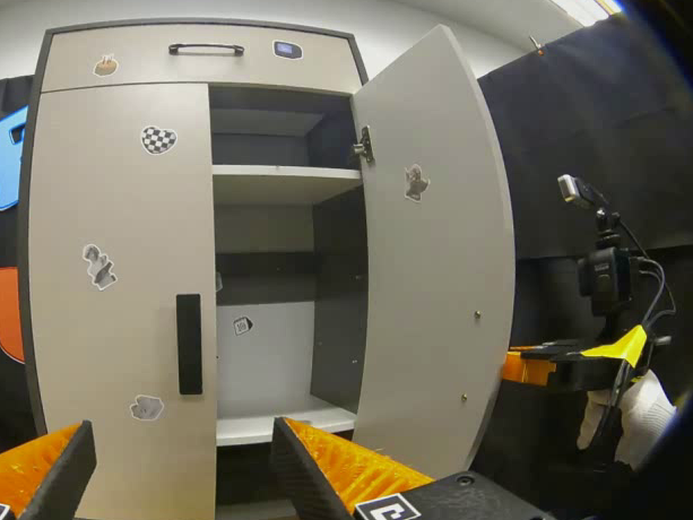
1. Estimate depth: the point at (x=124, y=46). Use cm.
Roughly 38.2 cm
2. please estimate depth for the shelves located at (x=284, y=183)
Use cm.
Roughly 54.3 cm
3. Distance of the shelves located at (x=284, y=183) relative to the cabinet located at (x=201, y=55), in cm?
Roughly 26.1 cm
